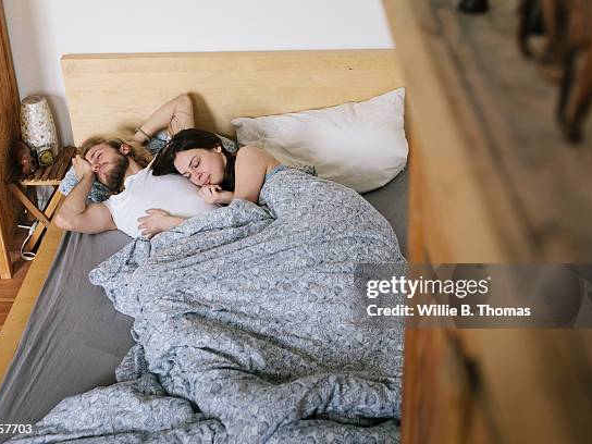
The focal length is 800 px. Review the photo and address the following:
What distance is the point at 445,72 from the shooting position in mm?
481

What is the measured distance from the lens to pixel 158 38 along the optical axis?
2.80m

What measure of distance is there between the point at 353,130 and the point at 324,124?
0.33ft

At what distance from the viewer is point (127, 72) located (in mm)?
2770

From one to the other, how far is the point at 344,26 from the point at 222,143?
0.63m

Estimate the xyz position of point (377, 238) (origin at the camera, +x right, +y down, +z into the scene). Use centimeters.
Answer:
(21, 4, 209)

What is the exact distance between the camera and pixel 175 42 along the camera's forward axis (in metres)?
2.82

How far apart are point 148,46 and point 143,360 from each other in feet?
4.32

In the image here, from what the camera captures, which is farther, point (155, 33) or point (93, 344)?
point (155, 33)

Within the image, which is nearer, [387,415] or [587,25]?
[587,25]

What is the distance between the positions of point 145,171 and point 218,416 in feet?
3.69

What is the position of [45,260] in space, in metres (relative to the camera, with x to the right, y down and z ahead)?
(-0.80, 0.12, 2.52)

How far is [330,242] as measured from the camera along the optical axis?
2.06m

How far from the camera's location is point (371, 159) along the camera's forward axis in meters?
2.65

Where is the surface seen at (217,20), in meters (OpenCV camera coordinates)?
(-0.28, -0.71, 2.79)

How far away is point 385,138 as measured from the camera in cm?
270

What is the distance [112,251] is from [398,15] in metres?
1.97

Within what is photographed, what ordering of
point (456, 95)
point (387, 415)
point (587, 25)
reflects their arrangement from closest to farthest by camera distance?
point (587, 25)
point (456, 95)
point (387, 415)

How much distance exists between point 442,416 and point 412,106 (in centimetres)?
23

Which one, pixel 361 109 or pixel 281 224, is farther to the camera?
pixel 361 109

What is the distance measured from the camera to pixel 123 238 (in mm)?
2502

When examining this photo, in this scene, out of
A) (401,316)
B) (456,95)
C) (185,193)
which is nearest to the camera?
(456,95)

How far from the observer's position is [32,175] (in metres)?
2.80
